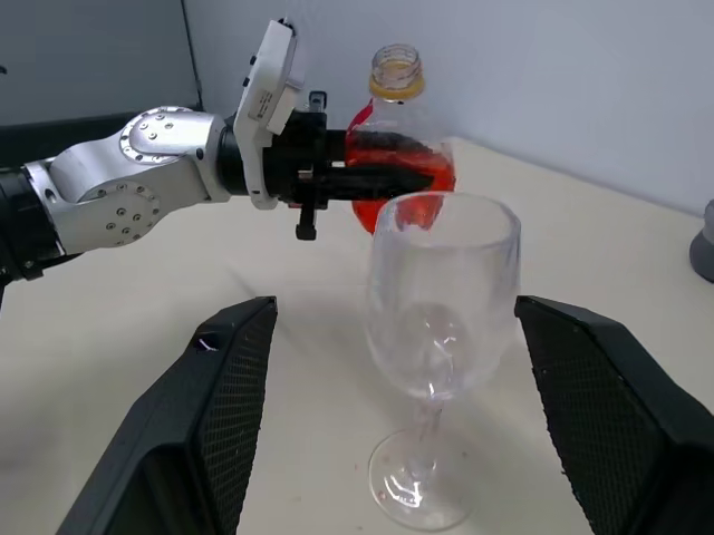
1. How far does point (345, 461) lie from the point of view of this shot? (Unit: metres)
0.276 m
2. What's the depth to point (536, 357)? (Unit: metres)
0.096 m
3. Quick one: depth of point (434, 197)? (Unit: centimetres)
19.0 cm
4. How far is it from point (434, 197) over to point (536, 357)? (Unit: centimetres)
10.6 cm
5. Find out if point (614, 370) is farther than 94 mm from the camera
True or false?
False
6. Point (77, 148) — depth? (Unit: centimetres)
27.6 cm
